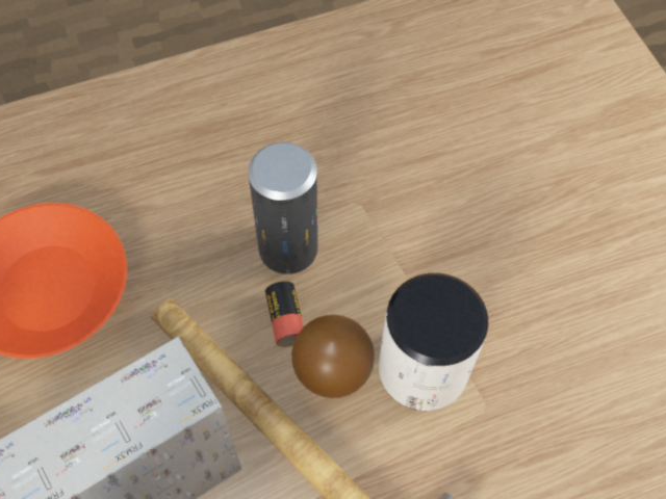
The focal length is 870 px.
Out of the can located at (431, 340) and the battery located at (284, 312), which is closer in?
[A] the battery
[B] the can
[B]
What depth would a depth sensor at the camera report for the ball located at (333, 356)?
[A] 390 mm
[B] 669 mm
[B]
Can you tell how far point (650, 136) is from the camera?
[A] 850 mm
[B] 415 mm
[A]
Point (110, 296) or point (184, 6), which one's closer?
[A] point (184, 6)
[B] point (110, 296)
[B]
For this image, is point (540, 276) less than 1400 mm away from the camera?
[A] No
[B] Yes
[B]
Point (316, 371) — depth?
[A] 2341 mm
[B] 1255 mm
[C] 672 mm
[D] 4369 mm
[C]
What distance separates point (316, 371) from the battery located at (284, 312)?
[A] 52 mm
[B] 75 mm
[B]
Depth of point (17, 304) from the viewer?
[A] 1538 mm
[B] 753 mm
[B]
